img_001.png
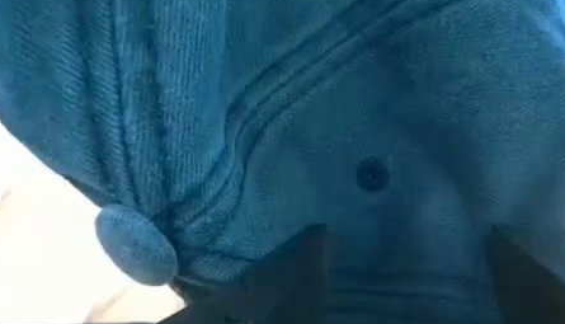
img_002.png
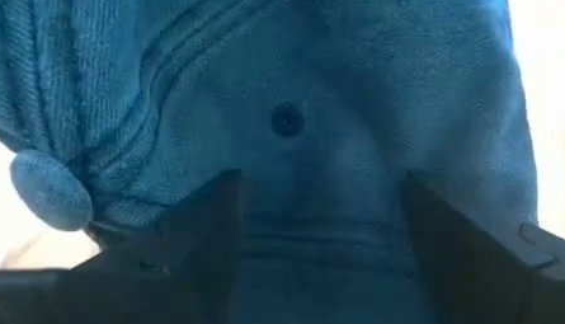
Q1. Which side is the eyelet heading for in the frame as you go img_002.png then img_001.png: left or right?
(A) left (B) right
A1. B

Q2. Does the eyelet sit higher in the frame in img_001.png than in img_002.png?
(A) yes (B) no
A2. B

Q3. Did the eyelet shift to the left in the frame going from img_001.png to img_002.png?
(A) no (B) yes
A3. B

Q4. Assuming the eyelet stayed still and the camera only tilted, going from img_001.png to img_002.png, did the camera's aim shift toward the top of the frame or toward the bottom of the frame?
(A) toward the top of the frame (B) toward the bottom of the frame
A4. B

